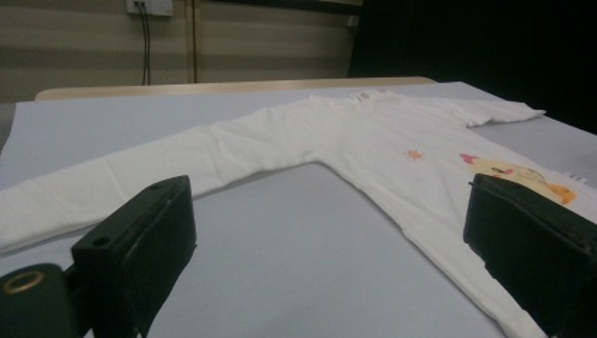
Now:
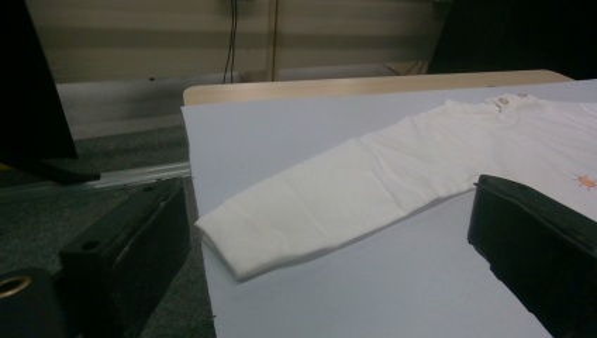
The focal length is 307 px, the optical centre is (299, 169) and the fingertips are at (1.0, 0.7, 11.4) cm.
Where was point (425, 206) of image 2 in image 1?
[248, 177]
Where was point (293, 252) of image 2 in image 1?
[76, 221]
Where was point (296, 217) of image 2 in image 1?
[100, 192]
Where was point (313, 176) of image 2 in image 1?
[139, 157]
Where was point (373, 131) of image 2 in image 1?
[225, 120]
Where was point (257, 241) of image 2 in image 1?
[40, 214]
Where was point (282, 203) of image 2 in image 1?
[91, 180]
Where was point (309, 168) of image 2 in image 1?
[139, 150]
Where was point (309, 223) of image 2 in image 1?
[113, 196]
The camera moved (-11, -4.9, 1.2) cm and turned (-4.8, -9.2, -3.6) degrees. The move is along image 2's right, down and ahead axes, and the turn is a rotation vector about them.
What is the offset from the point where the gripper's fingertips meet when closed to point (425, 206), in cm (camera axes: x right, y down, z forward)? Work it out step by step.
Same point in image 1: (248, 177)
Lens distortion: small
Corrected for the turn = (248, 177) rotated by (4.8, 9.2, 3.6) degrees = (298, 150)
Shift in x = 298 - 425 = -127 px
Pixels from centre = 298 - 299 = -1 px
Depth = (focal length * move right - pixels from centre * move ahead) / shift = (307 * (-11) - (-1) * 1.2) / (-127) = (-3377 - (-1.2)) / (-127) = -3375.8 / (-127) = 26.6 cm
Right of the camera: about 11.1 cm
Down from the camera: about 3.2 cm
Offset = (right, down, depth) - fingertips = (11.1, 3.2, 26.6) - (1.0, 0.7, 11.4) = (10.1, 2.5, 15.2) cm
Between the fingers? no
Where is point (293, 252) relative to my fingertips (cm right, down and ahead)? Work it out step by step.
Same point in image 1: (76, 221)
Lens distortion: small
Corrected for the turn = (76, 221) rotated by (4.8, 9.2, 3.6) degrees = (144, 180)
Shift in x = 144 - 293 = -149 px
Pixels from centre = 144 - 299 = -155 px
Depth = (focal length * move right - pixels from centre * move ahead) / shift = (307 * (-11) - (-155) * 1.2) / (-149) = (-3377 - (-186)) / (-149) = -3191 / (-149) = 21.4 cm
Right of the camera = (x - centre x) * depth / focal length = (293 - 299) * 21.4 / 307 = -0.4 cm
Down from the camera = (y - centre y) * depth / focal length = (252 - 169) * 21.4 / 307 = 5.8 cm
Offset = (right, down, depth) - fingertips = (-0.4, 5.8, 21.4) - (1.0, 0.7, 11.4) = (-1.4, 5.1, 10.0) cm
Between the fingers? no
